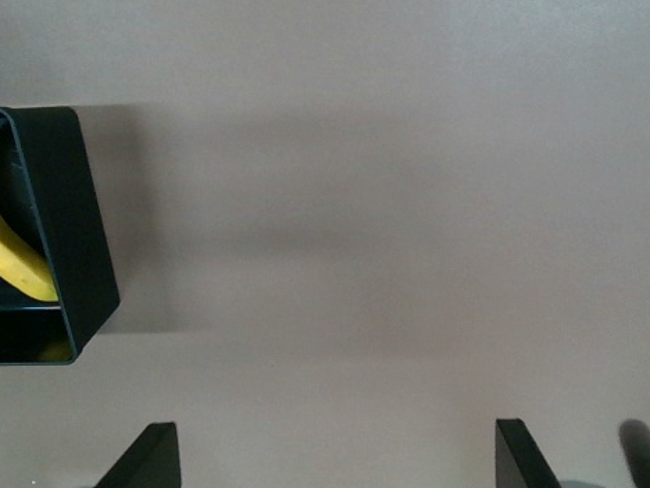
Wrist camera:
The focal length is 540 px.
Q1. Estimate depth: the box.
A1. 52.4 cm.

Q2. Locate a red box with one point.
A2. No red box in this image.

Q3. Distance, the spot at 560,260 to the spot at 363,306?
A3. 21.0 cm.

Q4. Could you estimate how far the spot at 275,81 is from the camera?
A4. 51.1 cm.

